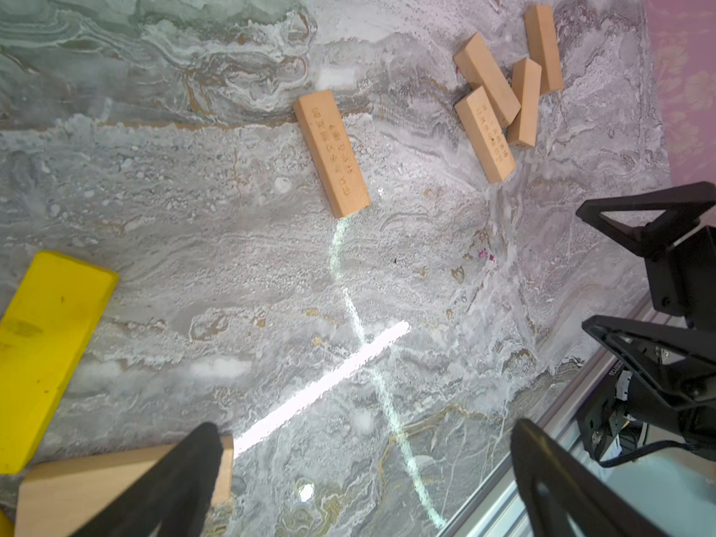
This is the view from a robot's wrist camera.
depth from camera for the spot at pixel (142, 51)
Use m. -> 0.16 metres
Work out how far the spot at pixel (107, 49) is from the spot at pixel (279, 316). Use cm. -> 16 centimetres
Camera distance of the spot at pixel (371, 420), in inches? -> 9 inches
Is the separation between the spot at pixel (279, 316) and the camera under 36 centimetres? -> Yes
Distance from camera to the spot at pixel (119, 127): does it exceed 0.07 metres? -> Yes
